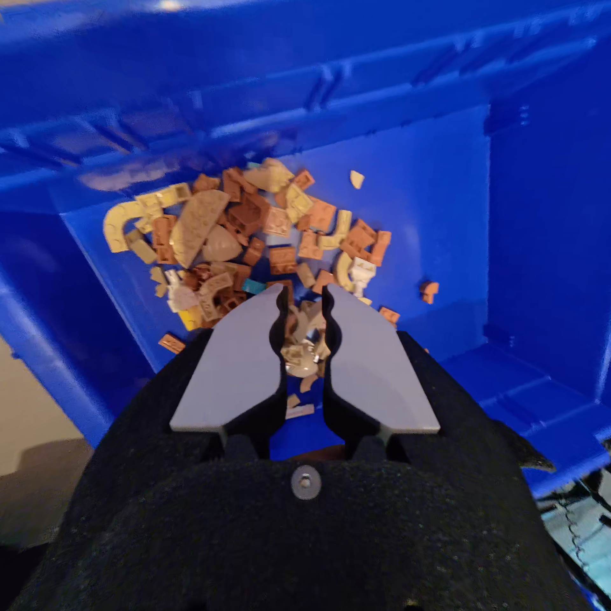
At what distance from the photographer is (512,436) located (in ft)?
0.353

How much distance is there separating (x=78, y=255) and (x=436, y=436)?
7.05 inches

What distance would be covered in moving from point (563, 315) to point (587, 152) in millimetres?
95

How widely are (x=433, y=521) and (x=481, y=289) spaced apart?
0.698 ft

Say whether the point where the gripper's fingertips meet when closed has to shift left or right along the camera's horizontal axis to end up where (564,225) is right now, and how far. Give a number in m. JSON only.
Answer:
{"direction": "right", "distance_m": 0.152}

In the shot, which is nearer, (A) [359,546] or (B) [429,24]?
(A) [359,546]

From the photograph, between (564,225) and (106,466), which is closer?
(106,466)

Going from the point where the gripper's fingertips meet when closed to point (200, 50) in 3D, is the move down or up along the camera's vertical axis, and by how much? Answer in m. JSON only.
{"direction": "up", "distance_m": 0.048}

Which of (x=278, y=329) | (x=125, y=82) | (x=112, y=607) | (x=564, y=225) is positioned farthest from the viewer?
(x=564, y=225)

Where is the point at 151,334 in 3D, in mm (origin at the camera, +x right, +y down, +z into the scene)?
(-98, 19, 163)

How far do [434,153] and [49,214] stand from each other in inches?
8.69

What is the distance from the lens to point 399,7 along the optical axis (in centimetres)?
6.2

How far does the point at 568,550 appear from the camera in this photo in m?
2.267

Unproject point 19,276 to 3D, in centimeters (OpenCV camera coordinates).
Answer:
(-11.6, -1.2, 10.4)

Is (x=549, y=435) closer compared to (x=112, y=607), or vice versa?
(x=112, y=607)

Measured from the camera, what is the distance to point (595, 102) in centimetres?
12.2

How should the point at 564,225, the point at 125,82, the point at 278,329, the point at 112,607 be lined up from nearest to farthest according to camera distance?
the point at 112,607
the point at 125,82
the point at 278,329
the point at 564,225

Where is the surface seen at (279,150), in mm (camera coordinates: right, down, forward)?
(-14, -82, 136)

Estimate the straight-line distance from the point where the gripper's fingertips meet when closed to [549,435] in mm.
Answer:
174

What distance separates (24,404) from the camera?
16.3 cm

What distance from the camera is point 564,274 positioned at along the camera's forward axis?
0.159 metres

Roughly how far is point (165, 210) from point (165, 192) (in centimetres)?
1.2

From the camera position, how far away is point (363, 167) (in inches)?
6.28

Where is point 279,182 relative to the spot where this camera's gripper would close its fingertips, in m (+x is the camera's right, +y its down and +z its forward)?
(-0.015, -0.060, 0.002)

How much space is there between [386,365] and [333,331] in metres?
0.025

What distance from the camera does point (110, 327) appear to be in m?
0.144

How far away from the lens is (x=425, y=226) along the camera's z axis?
0.182 meters
